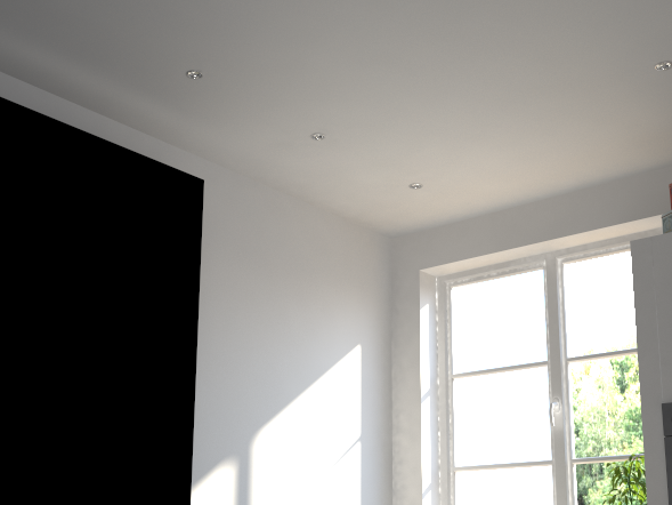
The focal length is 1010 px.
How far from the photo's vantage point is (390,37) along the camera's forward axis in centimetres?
344

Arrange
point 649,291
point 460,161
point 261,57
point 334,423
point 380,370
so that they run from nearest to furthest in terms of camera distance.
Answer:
point 261,57 < point 649,291 < point 460,161 < point 334,423 < point 380,370

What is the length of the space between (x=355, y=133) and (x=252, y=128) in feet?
1.36

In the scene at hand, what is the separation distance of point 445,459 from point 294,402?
36.5 inches

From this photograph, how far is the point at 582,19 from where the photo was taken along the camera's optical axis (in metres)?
3.36

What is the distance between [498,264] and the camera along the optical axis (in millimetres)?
5078

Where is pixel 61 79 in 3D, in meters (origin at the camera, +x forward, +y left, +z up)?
(3.70, 1.01, 0.63)

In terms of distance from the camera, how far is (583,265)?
12476 millimetres

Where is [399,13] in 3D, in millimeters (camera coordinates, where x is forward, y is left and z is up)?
(3305, -200, 756)

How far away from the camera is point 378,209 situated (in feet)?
16.2

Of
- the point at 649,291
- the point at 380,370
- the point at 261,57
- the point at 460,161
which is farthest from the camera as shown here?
the point at 380,370

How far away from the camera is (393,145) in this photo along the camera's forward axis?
4.25 metres

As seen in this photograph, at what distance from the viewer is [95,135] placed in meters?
3.92

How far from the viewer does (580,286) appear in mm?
12394

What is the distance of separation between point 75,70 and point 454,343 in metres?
2.43

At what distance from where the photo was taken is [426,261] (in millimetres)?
5171

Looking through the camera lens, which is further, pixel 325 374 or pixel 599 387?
pixel 599 387

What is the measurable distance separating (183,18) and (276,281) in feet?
5.11

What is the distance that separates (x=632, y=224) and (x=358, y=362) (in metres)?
1.41

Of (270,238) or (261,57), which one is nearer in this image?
(261,57)

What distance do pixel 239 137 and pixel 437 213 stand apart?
4.07ft

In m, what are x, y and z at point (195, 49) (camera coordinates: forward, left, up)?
(3.51, 0.48, 0.69)
